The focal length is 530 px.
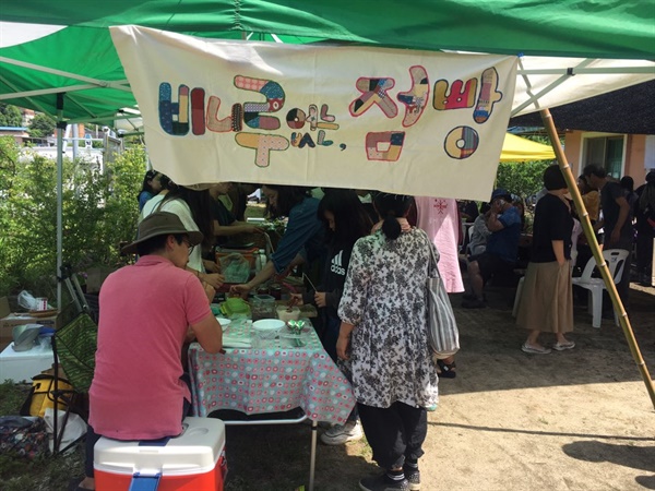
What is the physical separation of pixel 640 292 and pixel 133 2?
323 inches

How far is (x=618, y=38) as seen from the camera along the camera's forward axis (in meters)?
2.43

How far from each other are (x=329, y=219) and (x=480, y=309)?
4377mm

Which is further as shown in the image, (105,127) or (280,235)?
(105,127)

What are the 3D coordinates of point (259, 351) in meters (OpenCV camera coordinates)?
(-0.36, 0.56, 2.81)

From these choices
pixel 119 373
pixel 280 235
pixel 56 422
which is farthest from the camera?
pixel 280 235

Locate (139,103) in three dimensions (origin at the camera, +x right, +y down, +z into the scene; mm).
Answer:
(-832, -629, 2355)

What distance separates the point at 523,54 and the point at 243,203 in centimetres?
541

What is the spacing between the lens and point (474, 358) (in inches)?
207

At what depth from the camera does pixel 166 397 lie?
228cm

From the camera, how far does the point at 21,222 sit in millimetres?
6660

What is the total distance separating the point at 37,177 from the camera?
663cm

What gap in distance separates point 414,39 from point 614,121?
6.57 meters

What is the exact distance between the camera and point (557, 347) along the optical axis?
548cm

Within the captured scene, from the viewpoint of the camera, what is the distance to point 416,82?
99.3 inches

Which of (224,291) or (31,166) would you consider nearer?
(224,291)

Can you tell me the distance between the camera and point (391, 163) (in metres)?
2.55

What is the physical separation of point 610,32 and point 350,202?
5.12ft

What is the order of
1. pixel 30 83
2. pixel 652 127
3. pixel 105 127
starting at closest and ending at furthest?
pixel 30 83, pixel 652 127, pixel 105 127

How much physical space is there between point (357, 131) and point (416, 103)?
311mm

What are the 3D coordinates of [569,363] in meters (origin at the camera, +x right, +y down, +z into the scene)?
(2.32, 1.14, 5.12)

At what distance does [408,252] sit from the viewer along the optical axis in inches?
110

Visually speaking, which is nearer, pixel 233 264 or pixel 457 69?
pixel 457 69
